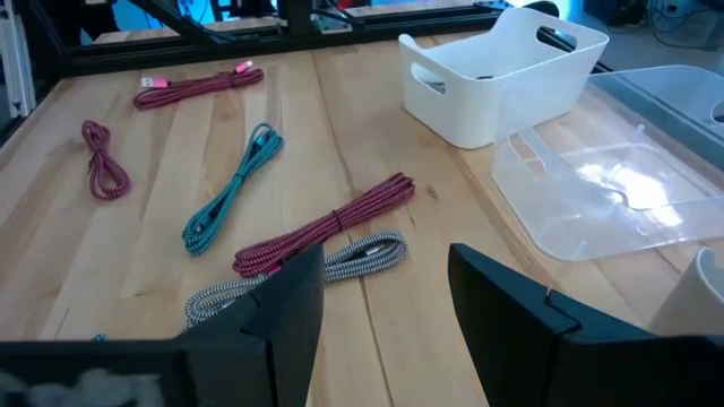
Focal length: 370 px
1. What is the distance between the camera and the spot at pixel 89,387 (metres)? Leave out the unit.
0.033
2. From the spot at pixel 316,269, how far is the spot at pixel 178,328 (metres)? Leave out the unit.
0.205
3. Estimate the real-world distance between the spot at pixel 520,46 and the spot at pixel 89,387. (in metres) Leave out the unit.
0.558
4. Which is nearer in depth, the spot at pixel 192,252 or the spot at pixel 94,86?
spot at pixel 192,252
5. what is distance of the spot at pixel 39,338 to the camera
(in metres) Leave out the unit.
0.243
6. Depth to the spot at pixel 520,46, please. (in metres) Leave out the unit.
0.486
